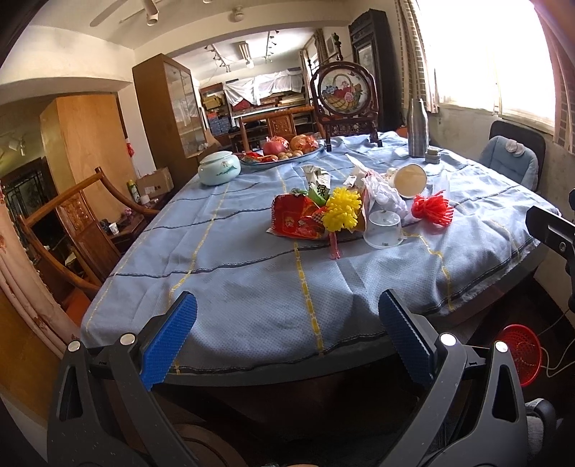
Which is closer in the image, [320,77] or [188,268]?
[188,268]

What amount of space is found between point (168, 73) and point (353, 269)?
112.87 inches

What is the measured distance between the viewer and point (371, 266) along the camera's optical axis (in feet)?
0.701

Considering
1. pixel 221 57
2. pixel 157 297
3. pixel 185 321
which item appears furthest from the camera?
pixel 221 57

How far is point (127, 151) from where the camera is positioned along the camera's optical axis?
2002 millimetres

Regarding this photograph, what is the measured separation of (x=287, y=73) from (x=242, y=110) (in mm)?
1427

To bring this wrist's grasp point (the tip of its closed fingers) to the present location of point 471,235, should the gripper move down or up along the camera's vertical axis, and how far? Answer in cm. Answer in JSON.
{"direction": "up", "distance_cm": 2.8}

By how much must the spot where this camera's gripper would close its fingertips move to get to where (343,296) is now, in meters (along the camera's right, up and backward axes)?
(0.050, -0.025, -0.059)

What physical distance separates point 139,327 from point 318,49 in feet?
13.967

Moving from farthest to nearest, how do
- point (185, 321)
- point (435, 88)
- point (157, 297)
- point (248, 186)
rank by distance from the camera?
point (435, 88), point (248, 186), point (157, 297), point (185, 321)

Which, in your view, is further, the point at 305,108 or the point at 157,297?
the point at 305,108

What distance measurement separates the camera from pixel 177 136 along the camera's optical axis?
214.1 centimetres

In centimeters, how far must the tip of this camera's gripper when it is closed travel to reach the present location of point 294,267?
12.4

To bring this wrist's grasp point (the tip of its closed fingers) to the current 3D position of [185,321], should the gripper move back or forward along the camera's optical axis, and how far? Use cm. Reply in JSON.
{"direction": "back", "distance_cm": 3.5}

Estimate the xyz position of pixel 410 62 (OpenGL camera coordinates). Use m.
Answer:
(0.886, 1.219, -1.072)

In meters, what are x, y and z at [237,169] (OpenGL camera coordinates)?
(-0.159, 0.190, -0.663)

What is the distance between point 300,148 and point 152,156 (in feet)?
7.480

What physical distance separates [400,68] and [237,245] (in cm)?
204.1

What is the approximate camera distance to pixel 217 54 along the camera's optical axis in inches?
110.99

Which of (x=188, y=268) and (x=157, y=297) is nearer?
(x=157, y=297)

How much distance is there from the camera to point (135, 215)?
1.780 metres

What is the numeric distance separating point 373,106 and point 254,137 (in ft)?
11.974

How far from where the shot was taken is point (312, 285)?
0.209 meters

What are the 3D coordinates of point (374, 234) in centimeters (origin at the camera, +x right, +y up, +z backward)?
(11.0, -0.5, -27.0)

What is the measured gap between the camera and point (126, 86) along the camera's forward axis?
1620 mm

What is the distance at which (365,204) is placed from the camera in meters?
0.282

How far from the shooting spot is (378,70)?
146.9 centimetres
